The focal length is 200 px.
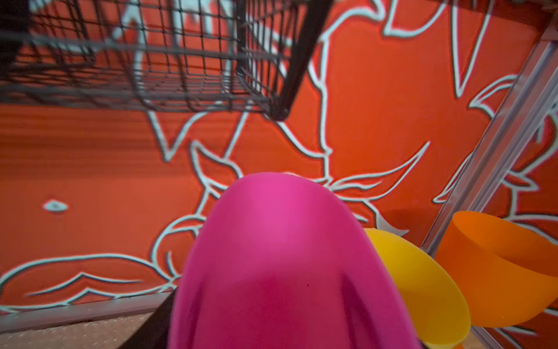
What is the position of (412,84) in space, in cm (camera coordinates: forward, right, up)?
(23.8, 16.9, 9.9)

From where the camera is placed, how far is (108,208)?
22.2 centimetres

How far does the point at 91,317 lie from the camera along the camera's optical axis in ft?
0.805

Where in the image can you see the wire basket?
[151,60]

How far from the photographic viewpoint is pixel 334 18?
0.188m

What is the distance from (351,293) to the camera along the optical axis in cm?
8.7

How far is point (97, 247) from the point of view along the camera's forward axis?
0.239 metres

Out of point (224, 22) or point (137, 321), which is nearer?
point (224, 22)

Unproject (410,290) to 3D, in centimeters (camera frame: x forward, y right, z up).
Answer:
(16.0, 11.2, -9.1)

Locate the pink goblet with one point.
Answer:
(280, 256)

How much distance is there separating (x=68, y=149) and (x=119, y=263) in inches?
5.75

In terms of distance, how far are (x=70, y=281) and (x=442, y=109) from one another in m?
0.531

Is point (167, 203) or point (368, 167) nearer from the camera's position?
point (167, 203)

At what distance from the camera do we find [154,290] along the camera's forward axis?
283 mm

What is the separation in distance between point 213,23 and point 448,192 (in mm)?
428

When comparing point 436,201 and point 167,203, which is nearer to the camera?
point 167,203

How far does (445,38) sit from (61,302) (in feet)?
1.851

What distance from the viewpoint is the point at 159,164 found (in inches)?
8.45

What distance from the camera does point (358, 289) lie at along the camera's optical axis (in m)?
0.080
